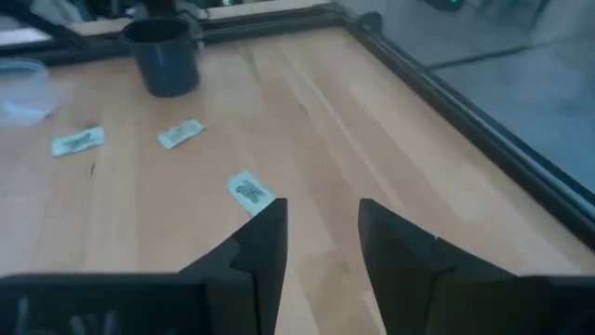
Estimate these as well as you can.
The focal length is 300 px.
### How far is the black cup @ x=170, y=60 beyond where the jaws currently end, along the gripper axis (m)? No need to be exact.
Approx. 0.36 m.

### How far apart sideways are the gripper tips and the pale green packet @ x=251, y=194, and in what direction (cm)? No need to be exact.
7 cm left, approximately.

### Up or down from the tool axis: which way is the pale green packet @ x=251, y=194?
Go down.

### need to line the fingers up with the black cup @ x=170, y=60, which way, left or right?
Pretty sure it's left.

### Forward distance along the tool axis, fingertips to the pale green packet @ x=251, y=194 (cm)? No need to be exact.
22 cm more.

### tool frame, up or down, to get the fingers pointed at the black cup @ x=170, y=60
It's up in the gripper's frame.

